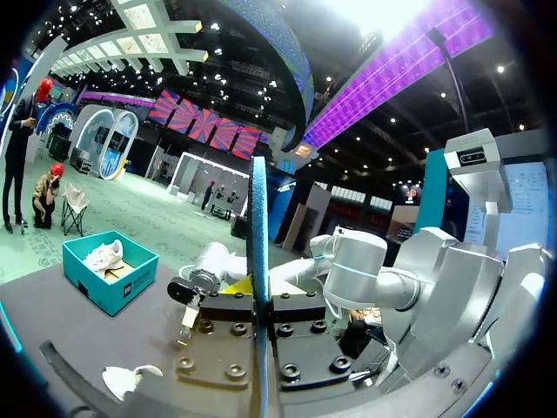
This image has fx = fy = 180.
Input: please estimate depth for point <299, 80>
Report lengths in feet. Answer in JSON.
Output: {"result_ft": 11.9}
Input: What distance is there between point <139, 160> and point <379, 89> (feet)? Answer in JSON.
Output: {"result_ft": 28.5}
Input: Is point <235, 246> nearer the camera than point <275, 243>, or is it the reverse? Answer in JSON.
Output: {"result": "point <235, 246>"}
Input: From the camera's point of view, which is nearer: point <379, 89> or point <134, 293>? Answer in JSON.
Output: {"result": "point <134, 293>"}
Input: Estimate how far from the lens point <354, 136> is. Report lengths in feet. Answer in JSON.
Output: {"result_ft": 19.1}
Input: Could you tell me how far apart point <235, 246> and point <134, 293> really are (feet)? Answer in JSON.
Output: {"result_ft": 13.7}
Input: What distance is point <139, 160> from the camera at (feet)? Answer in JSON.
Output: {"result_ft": 20.5}
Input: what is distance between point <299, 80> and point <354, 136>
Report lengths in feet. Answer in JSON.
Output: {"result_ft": 10.6}
